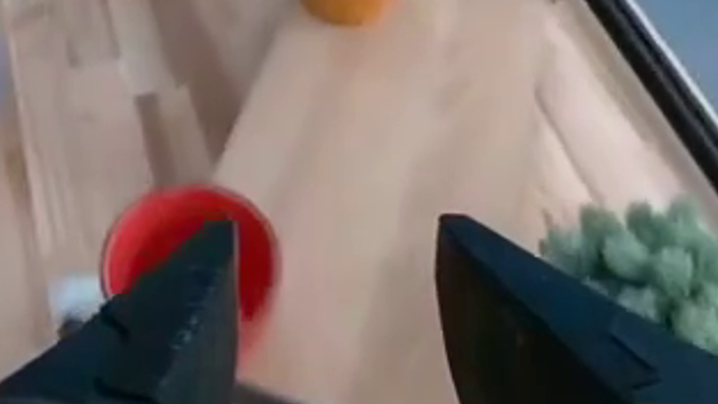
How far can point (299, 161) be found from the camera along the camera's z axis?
0.51 meters

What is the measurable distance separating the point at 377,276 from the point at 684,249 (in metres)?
0.17

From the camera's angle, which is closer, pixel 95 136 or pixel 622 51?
pixel 95 136

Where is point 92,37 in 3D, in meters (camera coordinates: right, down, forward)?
(-0.219, -0.134, 0.583)

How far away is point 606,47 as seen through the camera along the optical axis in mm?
651

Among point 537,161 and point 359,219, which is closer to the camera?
point 359,219

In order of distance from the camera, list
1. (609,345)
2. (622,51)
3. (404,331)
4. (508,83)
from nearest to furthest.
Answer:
(609,345) → (404,331) → (508,83) → (622,51)

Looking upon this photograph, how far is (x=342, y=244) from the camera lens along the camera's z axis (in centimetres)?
48.8

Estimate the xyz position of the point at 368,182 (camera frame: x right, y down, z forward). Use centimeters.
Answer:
(0.5, -1.4, 51.0)

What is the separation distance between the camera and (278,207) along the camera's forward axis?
1.614 ft

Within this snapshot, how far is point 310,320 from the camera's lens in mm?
463

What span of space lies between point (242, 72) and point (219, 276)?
1.716ft

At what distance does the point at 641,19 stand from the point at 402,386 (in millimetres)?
394

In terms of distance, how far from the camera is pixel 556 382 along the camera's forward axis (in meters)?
0.07

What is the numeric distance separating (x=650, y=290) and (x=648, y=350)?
365 millimetres

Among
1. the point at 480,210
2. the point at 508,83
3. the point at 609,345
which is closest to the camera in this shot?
the point at 609,345

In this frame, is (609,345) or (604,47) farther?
(604,47)

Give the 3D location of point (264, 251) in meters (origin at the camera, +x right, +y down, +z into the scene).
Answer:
(-0.047, 0.024, 0.371)

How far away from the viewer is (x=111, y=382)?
60 millimetres

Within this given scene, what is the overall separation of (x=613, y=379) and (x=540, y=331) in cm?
1.1

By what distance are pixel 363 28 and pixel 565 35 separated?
19.1 cm

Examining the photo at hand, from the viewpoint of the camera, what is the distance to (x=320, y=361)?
0.45m

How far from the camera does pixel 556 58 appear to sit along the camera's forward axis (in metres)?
0.64
